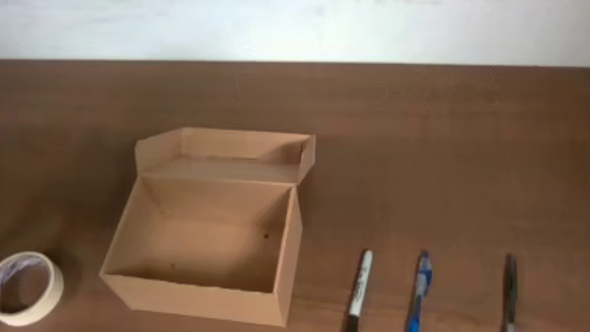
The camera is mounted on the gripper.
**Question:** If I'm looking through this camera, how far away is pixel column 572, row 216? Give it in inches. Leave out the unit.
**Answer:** 24.9

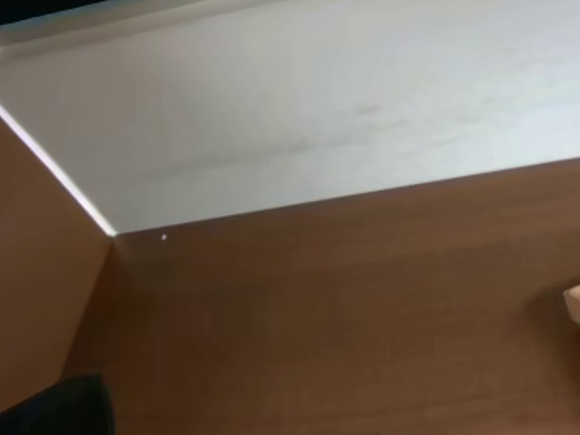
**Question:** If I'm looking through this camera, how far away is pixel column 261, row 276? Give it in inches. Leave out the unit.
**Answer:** 32.5

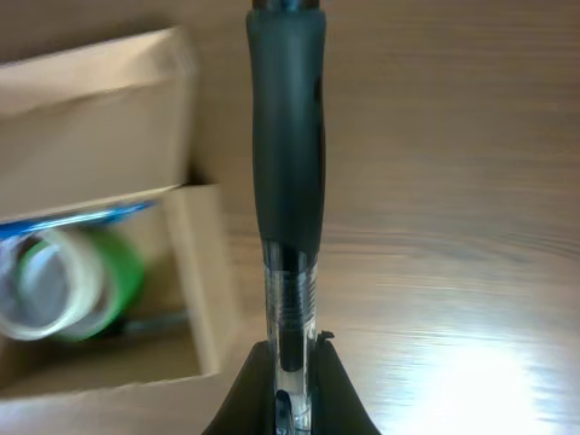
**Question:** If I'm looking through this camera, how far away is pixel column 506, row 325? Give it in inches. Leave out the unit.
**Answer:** 14.2

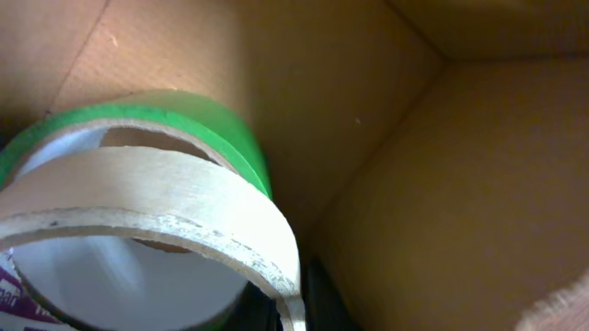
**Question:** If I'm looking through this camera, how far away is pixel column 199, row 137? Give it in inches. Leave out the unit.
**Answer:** 3.4

